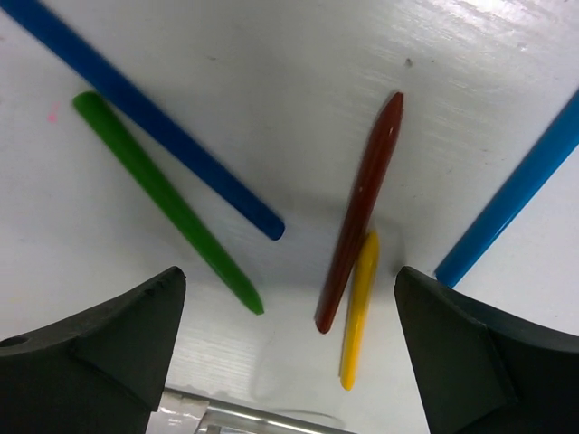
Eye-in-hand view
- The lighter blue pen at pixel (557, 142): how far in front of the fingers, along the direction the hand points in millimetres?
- 5mm
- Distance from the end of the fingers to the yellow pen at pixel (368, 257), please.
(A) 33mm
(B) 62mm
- (A) 33mm
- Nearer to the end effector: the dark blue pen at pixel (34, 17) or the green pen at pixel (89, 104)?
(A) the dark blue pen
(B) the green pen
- (B) the green pen
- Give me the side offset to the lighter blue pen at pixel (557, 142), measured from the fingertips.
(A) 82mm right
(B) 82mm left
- (A) 82mm right
